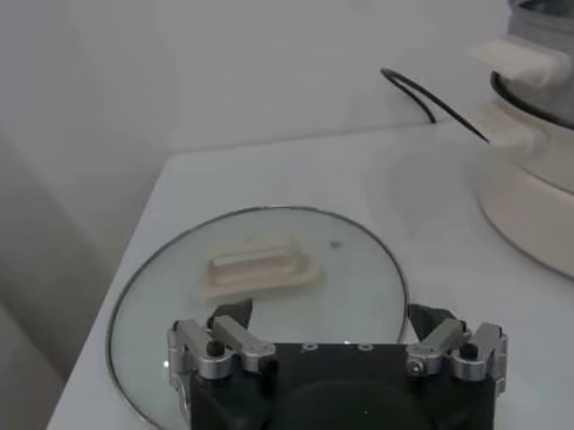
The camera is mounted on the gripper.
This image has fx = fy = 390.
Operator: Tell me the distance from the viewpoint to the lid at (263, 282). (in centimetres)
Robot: 34.8 centimetres.
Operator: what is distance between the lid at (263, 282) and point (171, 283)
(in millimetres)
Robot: 109 millimetres.
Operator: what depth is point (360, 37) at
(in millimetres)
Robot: 560 millimetres.
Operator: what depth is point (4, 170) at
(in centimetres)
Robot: 62.5 centimetres.
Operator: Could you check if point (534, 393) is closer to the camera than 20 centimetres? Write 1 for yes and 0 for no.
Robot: 0
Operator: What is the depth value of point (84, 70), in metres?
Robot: 0.556 metres.
